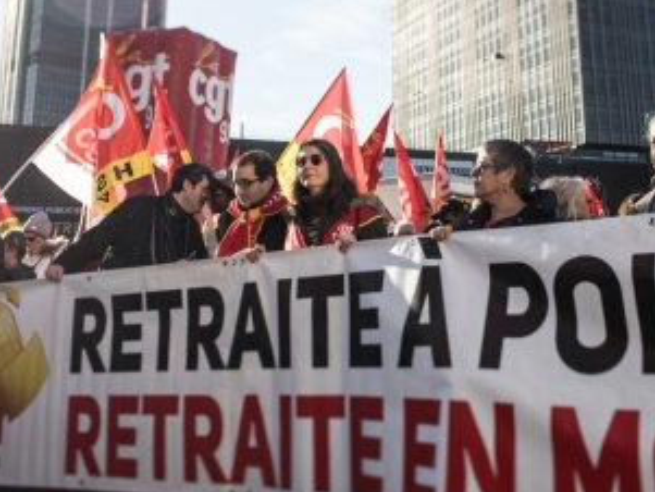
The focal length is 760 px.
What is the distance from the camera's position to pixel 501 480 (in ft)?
9.02

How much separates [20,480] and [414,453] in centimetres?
242

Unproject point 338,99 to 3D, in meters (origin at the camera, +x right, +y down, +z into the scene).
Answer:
(0.11, -1.27, 6.58)

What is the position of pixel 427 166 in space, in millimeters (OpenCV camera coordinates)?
(4398, -3480, 32802)

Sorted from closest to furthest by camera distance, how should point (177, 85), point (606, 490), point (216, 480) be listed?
1. point (606, 490)
2. point (216, 480)
3. point (177, 85)

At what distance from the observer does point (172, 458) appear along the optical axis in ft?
12.6

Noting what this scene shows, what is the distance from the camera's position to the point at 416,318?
3.17 m

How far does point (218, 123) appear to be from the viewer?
363 inches

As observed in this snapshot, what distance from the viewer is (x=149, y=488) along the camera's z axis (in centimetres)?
386

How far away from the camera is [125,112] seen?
261 inches

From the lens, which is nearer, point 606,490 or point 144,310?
point 606,490

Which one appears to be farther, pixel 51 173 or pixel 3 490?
pixel 51 173

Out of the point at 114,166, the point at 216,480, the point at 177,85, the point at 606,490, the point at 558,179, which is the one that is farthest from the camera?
the point at 177,85

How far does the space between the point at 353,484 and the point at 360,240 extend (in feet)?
3.50

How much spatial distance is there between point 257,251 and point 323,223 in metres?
0.35

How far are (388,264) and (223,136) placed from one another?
627 cm

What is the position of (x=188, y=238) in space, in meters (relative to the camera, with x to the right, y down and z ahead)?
(-0.80, -0.05, 4.72)

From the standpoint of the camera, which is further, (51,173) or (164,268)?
(51,173)

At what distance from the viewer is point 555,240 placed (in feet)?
9.44

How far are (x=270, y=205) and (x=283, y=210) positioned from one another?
0.13 meters

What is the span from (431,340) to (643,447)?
94 cm

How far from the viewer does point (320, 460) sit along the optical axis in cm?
331

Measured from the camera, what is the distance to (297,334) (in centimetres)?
356
